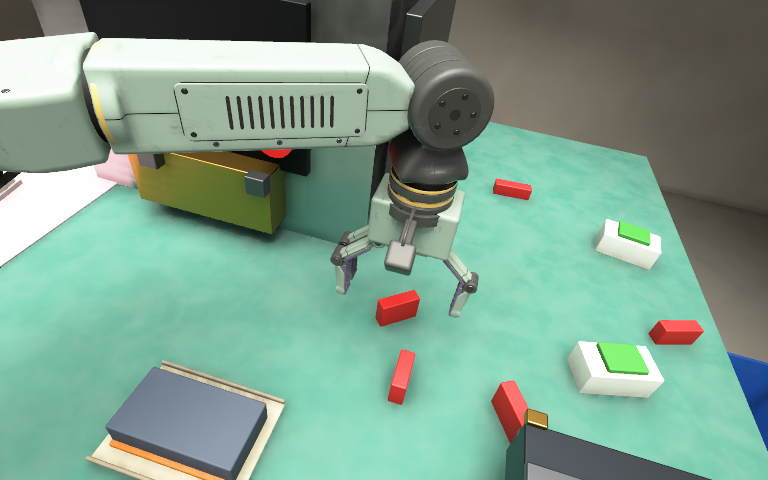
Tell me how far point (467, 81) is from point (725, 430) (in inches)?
20.83

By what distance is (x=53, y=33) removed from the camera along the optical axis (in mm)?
588

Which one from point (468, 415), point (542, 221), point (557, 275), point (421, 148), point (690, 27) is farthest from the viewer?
point (690, 27)

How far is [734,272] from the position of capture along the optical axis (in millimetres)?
1954

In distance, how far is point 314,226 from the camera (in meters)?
0.679

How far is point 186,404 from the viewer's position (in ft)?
1.414

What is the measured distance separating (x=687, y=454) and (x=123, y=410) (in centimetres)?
60.4

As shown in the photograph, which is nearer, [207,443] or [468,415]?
[207,443]

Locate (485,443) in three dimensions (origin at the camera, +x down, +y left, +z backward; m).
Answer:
(0.222, -0.111, -0.473)

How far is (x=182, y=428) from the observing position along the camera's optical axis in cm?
41.3

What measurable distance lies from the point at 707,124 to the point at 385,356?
241.8 centimetres

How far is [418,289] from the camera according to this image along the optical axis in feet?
2.084

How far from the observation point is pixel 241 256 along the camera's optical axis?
645mm

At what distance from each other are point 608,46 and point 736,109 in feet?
2.292

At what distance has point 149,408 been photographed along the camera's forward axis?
1.390 ft

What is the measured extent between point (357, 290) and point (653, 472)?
1.271ft

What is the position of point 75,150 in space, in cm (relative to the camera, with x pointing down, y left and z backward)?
(-5.7, 19.8, -27.8)

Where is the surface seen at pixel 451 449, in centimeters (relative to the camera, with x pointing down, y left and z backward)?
(22.4, -7.2, -46.4)

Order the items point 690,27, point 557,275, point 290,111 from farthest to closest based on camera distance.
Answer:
point 690,27 → point 557,275 → point 290,111

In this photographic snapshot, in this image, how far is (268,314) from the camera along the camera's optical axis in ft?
1.871

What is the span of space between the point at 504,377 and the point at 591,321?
0.182m

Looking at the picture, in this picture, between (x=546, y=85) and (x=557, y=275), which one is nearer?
(x=557, y=275)
